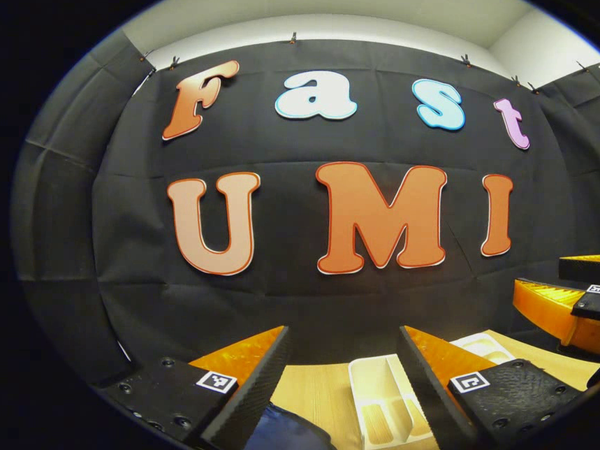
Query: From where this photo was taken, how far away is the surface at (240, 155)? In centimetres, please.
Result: Approximately 58.8 centimetres
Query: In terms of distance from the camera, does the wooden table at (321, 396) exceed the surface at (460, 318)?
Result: No
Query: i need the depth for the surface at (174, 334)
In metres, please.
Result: Approximately 0.647 metres
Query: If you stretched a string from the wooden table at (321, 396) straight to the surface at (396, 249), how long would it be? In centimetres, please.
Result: Approximately 53.9 centimetres
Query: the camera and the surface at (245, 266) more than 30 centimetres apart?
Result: Yes
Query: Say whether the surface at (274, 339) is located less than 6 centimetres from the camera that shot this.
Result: No
